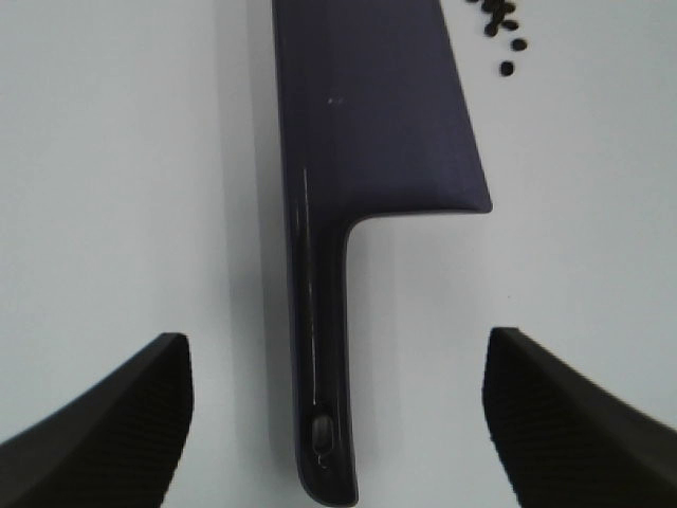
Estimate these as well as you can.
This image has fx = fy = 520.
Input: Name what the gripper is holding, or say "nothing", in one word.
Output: Nothing
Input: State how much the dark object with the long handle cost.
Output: Can't tell from the photo.
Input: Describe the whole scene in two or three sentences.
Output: A dark, flat object with a long, narrow handle lies on a pale, plain surface, with its wide part running out of view at the top. A few small dark bits are scattered near the top right. Two black gripper fingers reach in from the lower left and lower right.
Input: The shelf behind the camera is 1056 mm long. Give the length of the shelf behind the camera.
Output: 1056 mm
Input: The spot at <613, 141> further away than the spot at <115, 150>? Reply YES or NO.
Output: YES.
Input: Which is closer: the spot at <30, 388>, the spot at <665, 52>?
Output: spot at <30, 388>
